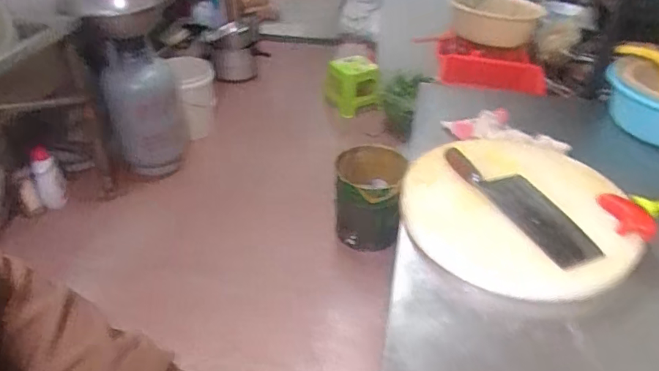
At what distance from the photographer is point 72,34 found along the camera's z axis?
2.217 meters

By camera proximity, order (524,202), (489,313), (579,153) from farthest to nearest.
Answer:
(579,153) → (524,202) → (489,313)

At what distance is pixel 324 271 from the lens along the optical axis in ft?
6.498

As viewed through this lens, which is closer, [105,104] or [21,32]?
[21,32]

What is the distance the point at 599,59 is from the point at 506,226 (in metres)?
0.827

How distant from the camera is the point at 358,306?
6.085 ft

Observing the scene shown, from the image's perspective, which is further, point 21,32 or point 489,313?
point 21,32

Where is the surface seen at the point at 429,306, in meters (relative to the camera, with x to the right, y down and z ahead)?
(0.159, 0.192, 0.782)

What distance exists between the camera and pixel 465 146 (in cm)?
106.8

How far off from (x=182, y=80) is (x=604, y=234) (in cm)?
201.7

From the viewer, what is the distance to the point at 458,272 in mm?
850

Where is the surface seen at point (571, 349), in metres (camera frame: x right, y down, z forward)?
(0.334, 0.226, 0.682)

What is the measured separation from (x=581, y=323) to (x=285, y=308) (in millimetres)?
1296

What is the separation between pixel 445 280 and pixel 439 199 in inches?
6.93

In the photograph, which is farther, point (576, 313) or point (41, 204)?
point (41, 204)

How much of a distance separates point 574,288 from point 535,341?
147 millimetres

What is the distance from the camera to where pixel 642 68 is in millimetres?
1243

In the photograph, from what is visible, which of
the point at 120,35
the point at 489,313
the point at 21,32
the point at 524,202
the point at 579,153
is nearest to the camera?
the point at 489,313

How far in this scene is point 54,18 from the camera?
216.6cm

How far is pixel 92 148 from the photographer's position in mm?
2150

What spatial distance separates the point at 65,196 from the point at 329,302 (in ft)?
4.440

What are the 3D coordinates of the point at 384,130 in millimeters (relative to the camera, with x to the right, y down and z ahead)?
(327, -327, 2911)

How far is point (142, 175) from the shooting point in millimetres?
2225
